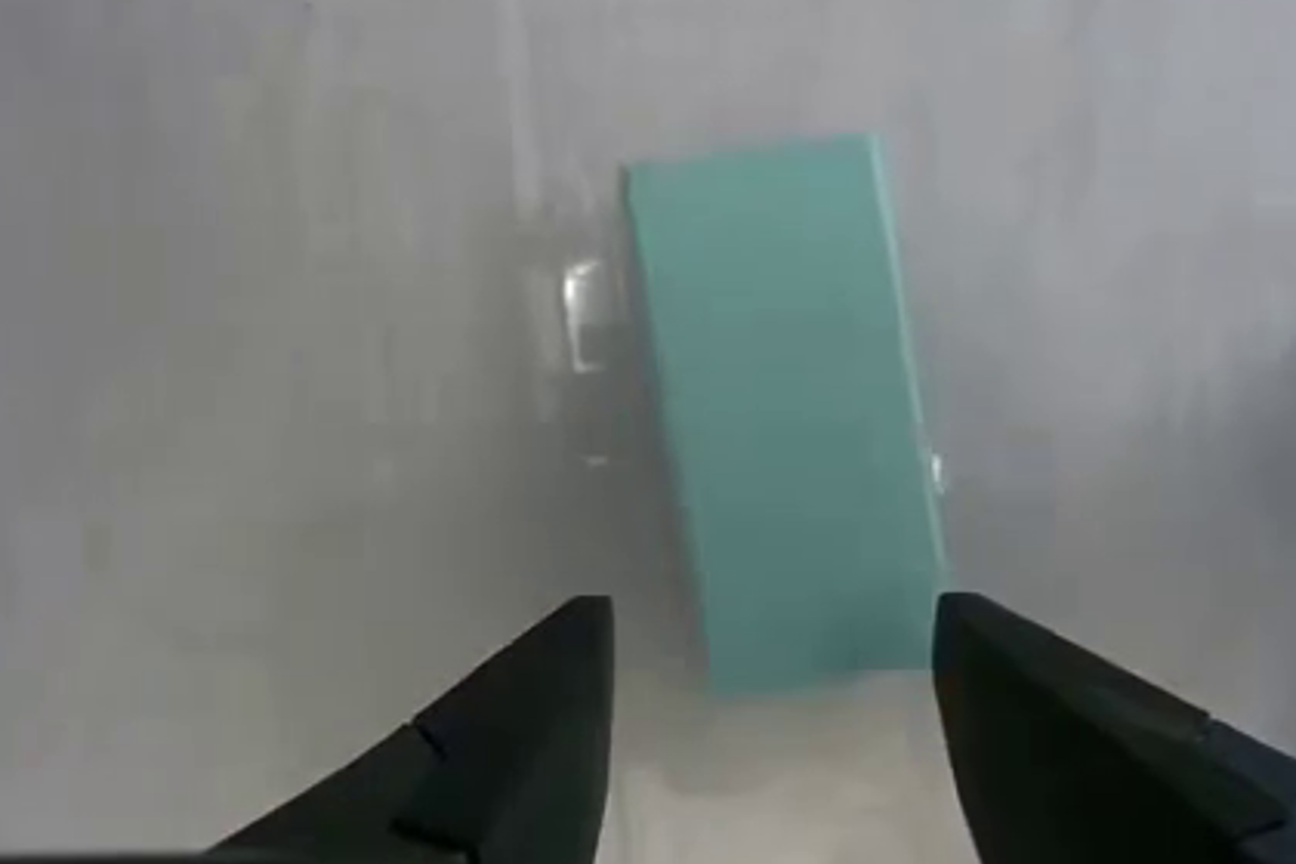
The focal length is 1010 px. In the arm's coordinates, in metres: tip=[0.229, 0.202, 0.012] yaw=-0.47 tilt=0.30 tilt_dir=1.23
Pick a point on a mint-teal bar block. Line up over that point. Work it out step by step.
Mint-teal bar block: pixel (772, 408)
Going straight down, the gripper lands at: (800, 643)
Gap right in the image ≈ -0.003 m
Gap up in the image ≈ 0.026 m
Image right, in the arm's axes = (cos(yaw), sin(yaw)) = (cos(-0.47), sin(-0.47)) = (0.892, -0.453)
Image up, in the arm's axes = (-sin(yaw), cos(yaw)) = (0.453, 0.892)
Move = gap right × image right + gap up × image up = -0.003 × (0.892, -0.453) + 0.026 × (0.453, 0.892) = (0.009, 0.025) m
New position = tip + move = (0.229, 0.202) + (0.009, 0.025) = (0.238, 0.227) m
Distance to move = √(0.009² + 0.025²) = 0.027 m
Lined up already (within 0.02 m)? 0.027 ≥ 0.02, so no
